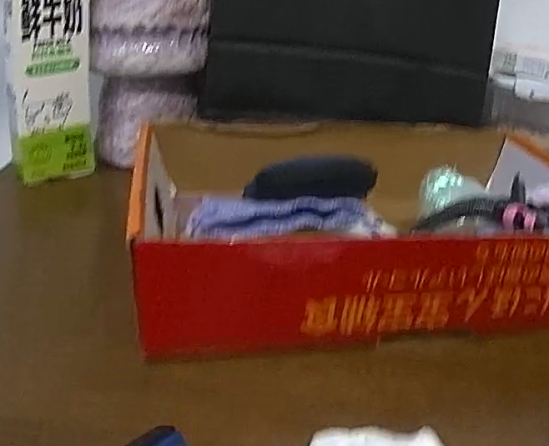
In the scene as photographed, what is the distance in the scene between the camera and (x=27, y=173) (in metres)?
0.556

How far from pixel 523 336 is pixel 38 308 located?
30.1cm

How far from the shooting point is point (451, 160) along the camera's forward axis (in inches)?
21.66

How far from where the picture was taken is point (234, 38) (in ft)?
1.803

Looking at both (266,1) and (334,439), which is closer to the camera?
(334,439)

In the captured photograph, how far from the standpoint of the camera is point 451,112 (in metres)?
0.547

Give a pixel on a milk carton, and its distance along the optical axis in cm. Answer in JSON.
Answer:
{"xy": [47, 56], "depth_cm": 52.5}

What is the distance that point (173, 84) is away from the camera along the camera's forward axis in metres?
0.581

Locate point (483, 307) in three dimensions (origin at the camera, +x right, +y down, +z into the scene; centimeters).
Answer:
(12.0, 4.8, 34.4)

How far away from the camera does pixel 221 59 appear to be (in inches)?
21.87

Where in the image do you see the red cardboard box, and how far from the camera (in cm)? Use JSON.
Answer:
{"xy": [389, 296], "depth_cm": 32.8}

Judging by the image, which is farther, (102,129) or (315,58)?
(102,129)

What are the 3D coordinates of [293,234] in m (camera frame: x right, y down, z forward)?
(0.010, 0.006, 0.332)

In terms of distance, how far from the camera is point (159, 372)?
1.040ft

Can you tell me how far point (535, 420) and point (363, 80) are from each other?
13.91 inches

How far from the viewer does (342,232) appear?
332 millimetres

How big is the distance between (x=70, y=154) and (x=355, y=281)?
36.0 cm

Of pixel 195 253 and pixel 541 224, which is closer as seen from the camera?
pixel 195 253

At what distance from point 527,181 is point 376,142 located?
0.137 m
